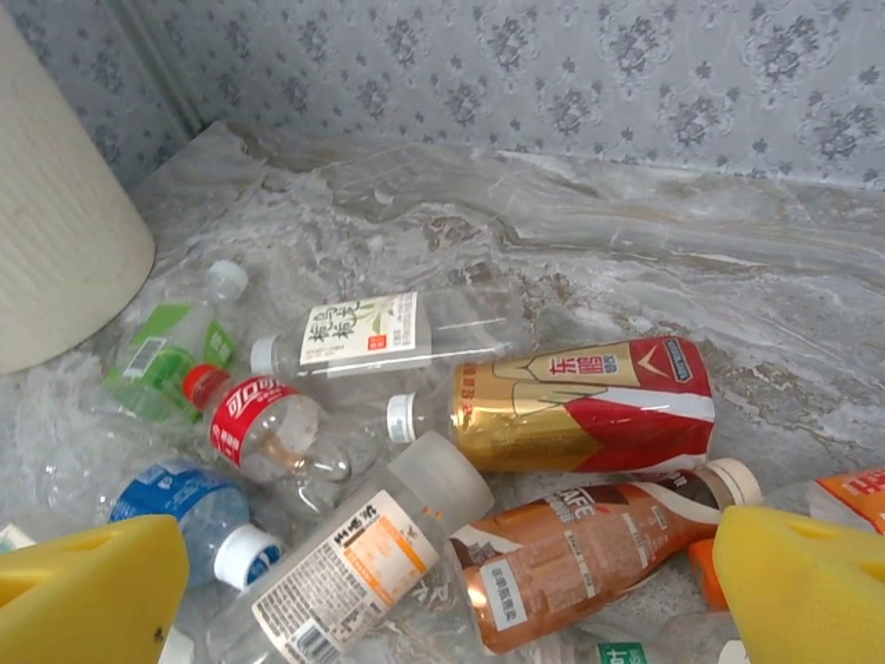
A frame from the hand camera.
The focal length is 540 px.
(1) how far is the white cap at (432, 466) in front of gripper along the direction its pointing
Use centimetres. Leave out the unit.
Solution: 16.6
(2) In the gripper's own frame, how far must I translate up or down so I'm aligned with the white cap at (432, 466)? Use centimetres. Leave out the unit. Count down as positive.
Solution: 12.0
